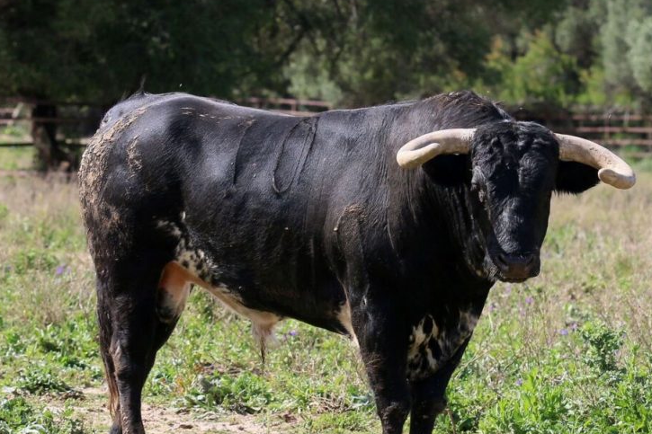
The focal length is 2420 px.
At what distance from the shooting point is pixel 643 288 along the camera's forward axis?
20263 mm

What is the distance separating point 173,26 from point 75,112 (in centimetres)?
469

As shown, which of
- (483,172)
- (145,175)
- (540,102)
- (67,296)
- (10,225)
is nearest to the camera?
(483,172)

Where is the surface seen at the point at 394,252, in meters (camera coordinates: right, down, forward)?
(0.35, 0.18, 12.44)

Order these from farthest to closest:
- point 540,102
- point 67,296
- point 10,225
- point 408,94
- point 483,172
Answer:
point 540,102 → point 408,94 → point 10,225 → point 67,296 → point 483,172

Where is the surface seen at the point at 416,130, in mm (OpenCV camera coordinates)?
(483, -459, 12846)

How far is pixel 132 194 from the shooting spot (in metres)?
14.3

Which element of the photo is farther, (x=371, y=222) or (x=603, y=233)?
(x=603, y=233)

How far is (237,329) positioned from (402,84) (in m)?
37.4

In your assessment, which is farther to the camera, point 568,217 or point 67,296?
point 568,217

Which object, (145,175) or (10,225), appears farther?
(10,225)

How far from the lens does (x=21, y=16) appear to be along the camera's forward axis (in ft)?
144

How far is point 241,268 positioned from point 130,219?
0.88 metres

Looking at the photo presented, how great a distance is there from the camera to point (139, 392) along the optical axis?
14294mm

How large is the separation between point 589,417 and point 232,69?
105 feet

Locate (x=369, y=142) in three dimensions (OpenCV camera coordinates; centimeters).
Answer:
(24, -41, 1322)

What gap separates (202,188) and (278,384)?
10.1 ft

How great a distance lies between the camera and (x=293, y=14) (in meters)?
55.5

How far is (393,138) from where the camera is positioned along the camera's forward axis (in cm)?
1295

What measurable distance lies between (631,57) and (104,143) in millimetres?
65613

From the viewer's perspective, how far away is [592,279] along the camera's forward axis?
2223cm

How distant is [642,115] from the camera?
257ft

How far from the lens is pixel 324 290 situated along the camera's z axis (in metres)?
13.3
